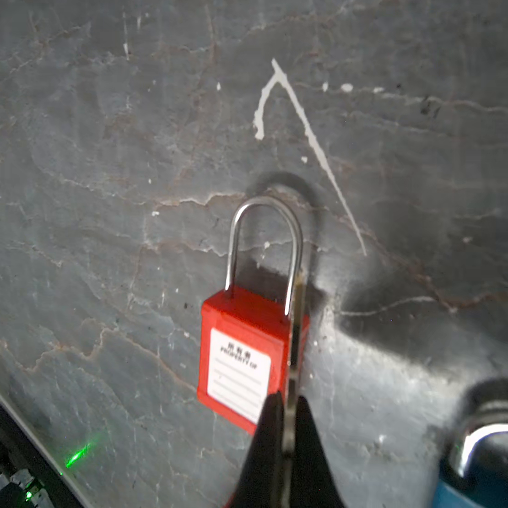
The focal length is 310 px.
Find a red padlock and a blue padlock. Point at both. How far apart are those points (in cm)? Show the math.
Red padlock: pixel (245, 323), depth ≈ 11.2 cm
Blue padlock: pixel (471, 486), depth ≈ 9.6 cm
Difference in the image plane ≈ 8.4 cm
Depth difference = 11.2 - 9.6 = 1.6 cm
Distance = √(difference in the image plane² + depth difference²) = √(8.4² + 1.6²) = 8.6 cm
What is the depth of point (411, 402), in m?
0.109
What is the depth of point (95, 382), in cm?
21.1
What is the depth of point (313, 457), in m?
0.067
